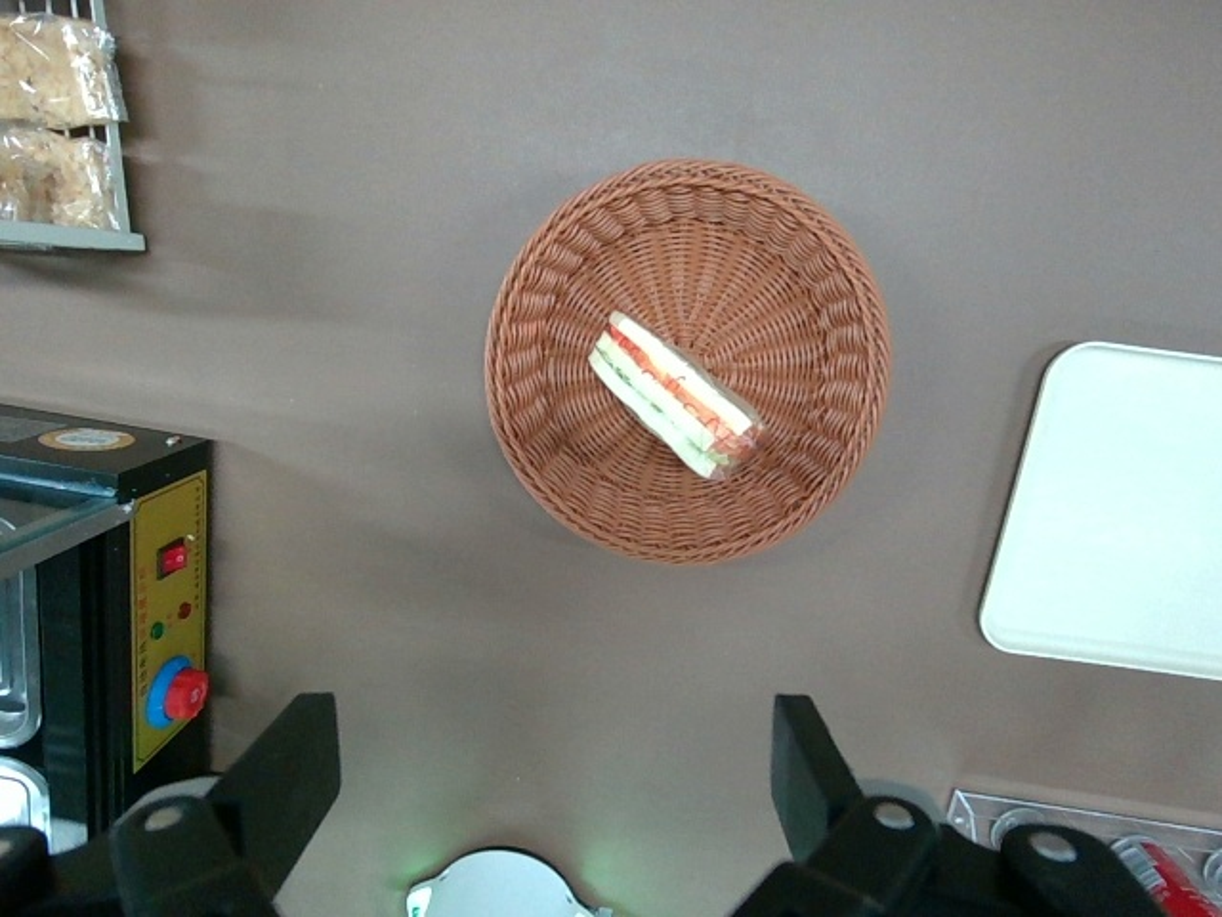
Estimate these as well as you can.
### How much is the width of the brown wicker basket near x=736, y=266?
29.0 centimeters

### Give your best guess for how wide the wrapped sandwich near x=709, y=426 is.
5.6 centimeters

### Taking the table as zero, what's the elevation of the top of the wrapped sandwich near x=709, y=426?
11.6 centimeters

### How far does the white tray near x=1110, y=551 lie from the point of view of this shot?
60.9 centimeters

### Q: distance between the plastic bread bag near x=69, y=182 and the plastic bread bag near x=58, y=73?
7.2 centimeters

